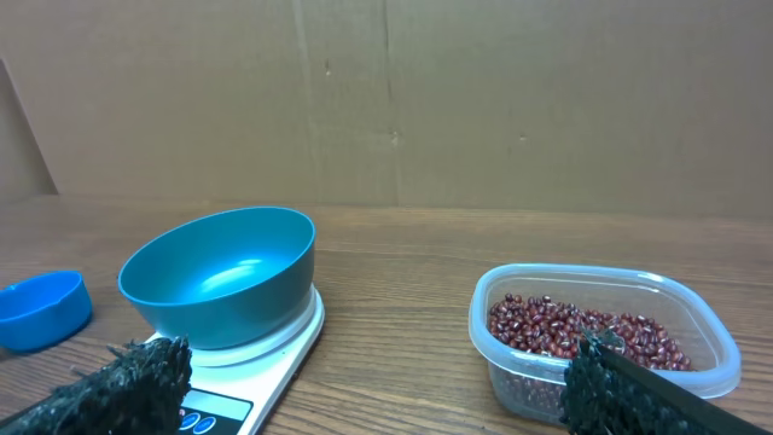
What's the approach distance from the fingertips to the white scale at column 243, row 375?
16.1 centimetres.

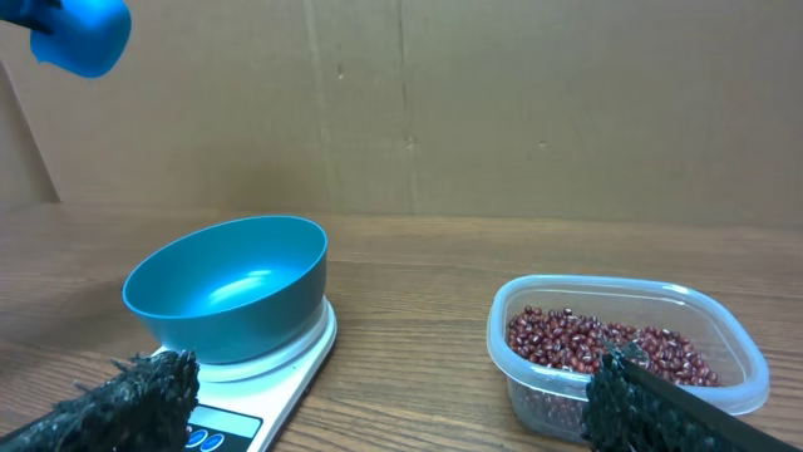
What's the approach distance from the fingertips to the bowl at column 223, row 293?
26.8 centimetres.

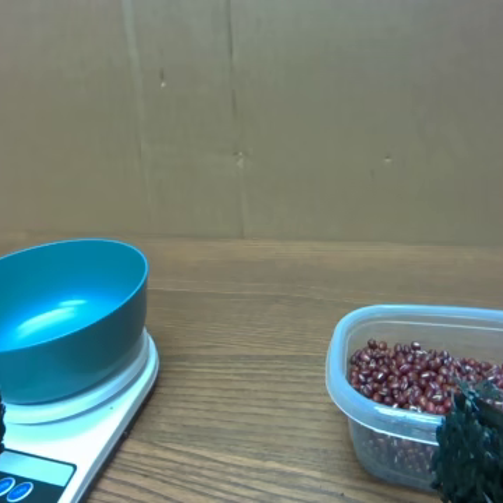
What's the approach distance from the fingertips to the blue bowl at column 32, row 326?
27.1 centimetres.

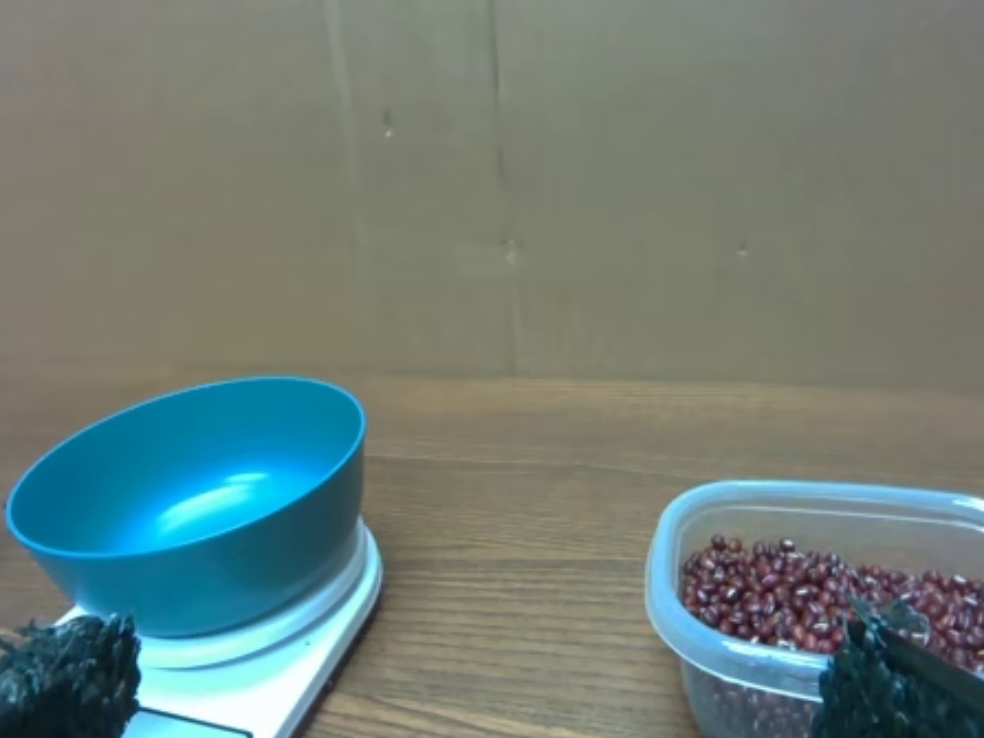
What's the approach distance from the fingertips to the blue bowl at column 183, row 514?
27.1 centimetres.

